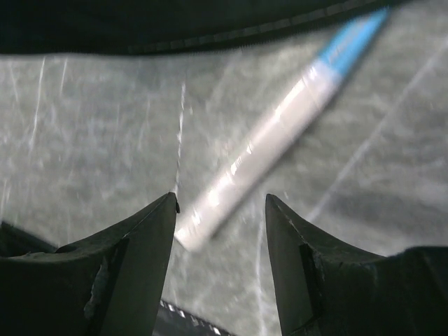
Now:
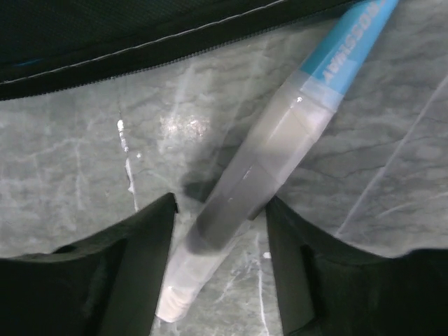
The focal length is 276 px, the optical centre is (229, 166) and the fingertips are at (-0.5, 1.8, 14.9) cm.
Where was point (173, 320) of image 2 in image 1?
[191, 250]
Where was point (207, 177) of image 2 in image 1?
[236, 134]
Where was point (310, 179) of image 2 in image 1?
[311, 145]
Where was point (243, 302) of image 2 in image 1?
[244, 250]
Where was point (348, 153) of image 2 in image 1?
[342, 126]
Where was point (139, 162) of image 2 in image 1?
[190, 117]
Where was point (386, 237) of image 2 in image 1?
[366, 203]
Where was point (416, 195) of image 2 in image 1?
[392, 168]
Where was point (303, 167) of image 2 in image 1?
[307, 134]
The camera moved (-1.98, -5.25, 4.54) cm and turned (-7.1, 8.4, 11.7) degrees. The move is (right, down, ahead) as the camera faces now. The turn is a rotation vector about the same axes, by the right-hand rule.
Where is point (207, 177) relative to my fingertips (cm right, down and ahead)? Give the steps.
Same point in image 1: (236, 134)
Lens distortion: small
With the camera's turn undone = (236, 134) rotated by (7.1, -8.4, -11.7) degrees = (185, 102)
Disparity in y = 102 - 177 = -75 px
Pixels from centre = 102 - 166 = -64 px
Depth = (focal length * move down - pixels from centre * move ahead) / disparity = (276 * (-5.25) - (-64) * 4.54) / (-75) = (-1449 - (-290.56)) / (-75) = -1158.44 / (-75) = 15.4 cm
Right of the camera = (x - centre x) * depth / focal length = (207 - 229) * 15.4 / 276 = -1.2 cm
Down from the camera = (y - centre y) * depth / focal length = (177 - 166) * 15.4 / 276 = 0.6 cm
From the fingertips = (right, down, depth) - fingertips = (-1.2, 0.6, 15.4) - (-0.5, 1.8, 14.9) = (-0.7, -1.2, 0.5) cm
Would the fingertips close on that exact spot? maybe
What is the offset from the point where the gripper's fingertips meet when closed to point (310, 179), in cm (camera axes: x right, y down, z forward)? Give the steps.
Same point in image 1: (311, 145)
Lens distortion: small
With the camera's turn undone = (311, 145) rotated by (7.1, -8.4, -11.7) degrees = (261, 99)
Disparity in y = 99 - 179 = -80 px
Pixels from centre = 99 - 166 = -67 px
Depth = (focal length * move down - pixels from centre * move ahead) / disparity = (276 * (-5.25) - (-67) * 4.54) / (-80) = (-1449 - (-304.18)) / (-80) = -1144.82 / (-80) = 14.3 cm
Right of the camera = (x - centre x) * depth / focal length = (310 - 229) * 14.3 / 276 = 4.2 cm
Down from the camera = (y - centre y) * depth / focal length = (179 - 166) * 14.3 / 276 = 0.7 cm
From the fingertips = (right, down, depth) - fingertips = (4.2, 0.7, 14.3) - (-0.5, 1.8, 14.9) = (4.7, -1.1, -0.6) cm
Would the fingertips close on that exact spot? maybe
